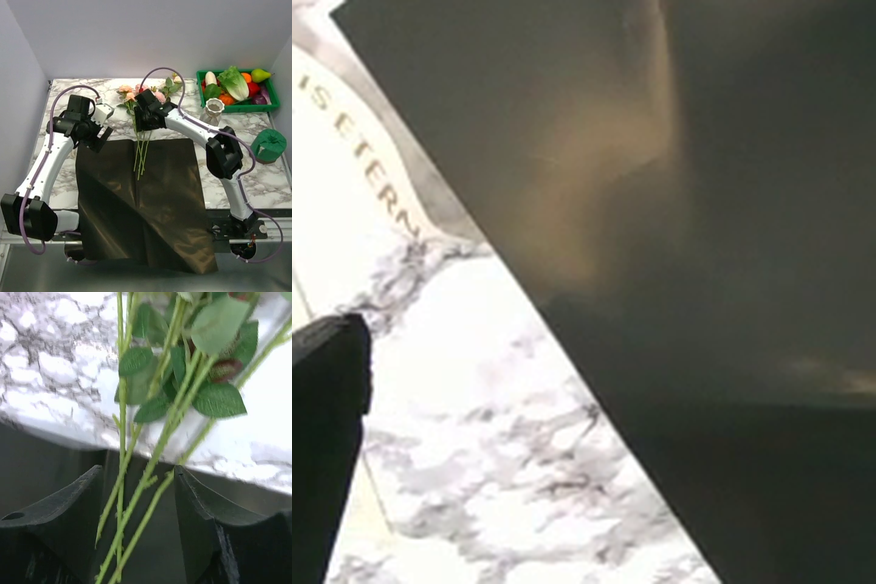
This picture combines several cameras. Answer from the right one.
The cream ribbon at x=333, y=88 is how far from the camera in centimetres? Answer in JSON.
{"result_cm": 34}
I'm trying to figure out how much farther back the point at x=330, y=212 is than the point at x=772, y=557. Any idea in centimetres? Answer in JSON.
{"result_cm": 9}
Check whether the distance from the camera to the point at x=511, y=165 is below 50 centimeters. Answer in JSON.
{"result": true}
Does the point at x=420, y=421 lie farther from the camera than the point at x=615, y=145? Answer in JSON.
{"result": true}
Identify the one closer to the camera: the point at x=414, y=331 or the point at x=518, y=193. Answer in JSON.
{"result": "point at x=518, y=193"}
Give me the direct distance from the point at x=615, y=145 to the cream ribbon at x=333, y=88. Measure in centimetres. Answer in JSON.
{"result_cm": 10}
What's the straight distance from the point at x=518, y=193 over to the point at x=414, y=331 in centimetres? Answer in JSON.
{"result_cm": 9}
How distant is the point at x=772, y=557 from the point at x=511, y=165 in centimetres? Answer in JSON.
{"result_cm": 12}
